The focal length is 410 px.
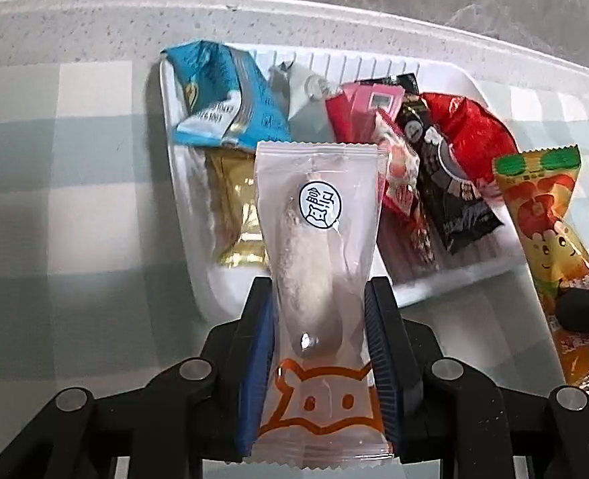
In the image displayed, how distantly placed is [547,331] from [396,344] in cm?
25.9

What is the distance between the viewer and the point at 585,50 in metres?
0.404

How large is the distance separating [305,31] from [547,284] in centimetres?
24.2

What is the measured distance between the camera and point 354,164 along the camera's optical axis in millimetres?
134

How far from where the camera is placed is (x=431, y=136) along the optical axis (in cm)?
27.4

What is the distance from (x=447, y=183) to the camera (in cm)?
26.4

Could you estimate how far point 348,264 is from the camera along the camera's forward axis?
11.7 centimetres

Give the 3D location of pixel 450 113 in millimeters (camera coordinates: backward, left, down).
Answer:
(-297, -121, -96)

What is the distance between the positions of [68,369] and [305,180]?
14.4cm

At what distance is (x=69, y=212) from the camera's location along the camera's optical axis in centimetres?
20.9

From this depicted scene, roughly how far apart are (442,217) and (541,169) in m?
0.105

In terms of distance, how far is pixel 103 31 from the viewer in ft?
0.773

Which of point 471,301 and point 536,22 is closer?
point 471,301

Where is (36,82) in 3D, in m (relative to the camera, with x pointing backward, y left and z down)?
(-0.231, 0.179, -0.100)

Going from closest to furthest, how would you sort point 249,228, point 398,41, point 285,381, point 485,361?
point 285,381 → point 249,228 → point 485,361 → point 398,41

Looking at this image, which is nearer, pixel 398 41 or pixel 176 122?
pixel 176 122

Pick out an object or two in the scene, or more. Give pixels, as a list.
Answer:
- clear pack (316, 226)

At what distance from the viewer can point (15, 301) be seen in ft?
0.576
